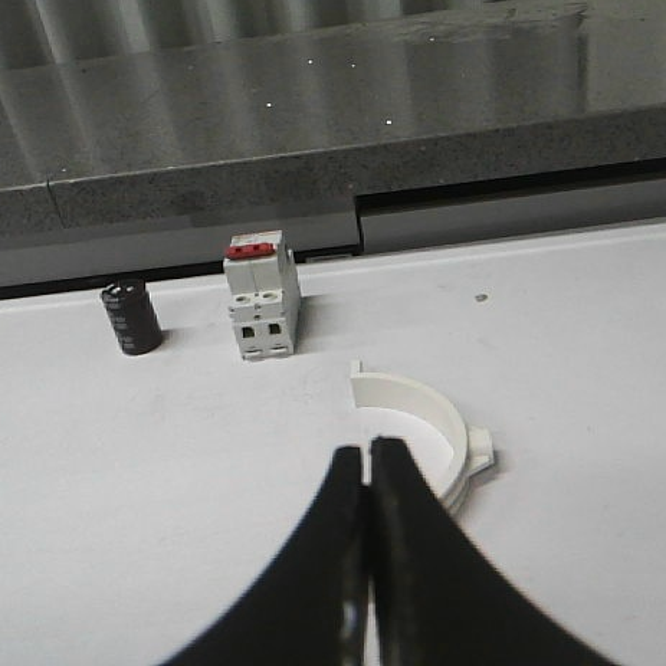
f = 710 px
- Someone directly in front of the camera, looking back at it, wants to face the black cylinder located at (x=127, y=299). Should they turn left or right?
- right
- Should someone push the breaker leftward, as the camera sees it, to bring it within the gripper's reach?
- no
